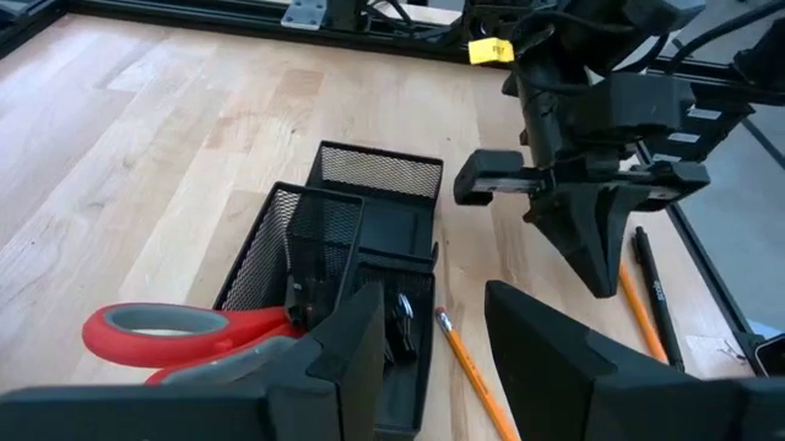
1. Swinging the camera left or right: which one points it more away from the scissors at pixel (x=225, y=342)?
Right.
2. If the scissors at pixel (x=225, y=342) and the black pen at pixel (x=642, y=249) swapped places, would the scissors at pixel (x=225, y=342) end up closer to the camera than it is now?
No.
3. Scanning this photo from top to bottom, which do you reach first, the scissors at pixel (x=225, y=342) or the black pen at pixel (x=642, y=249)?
The black pen.
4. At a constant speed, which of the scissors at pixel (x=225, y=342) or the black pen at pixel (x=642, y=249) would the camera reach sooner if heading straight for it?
The scissors.
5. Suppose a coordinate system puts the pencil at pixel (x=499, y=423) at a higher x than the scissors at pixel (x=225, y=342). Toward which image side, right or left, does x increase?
Right.
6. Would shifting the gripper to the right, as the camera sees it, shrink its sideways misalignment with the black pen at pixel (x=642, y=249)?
Yes.
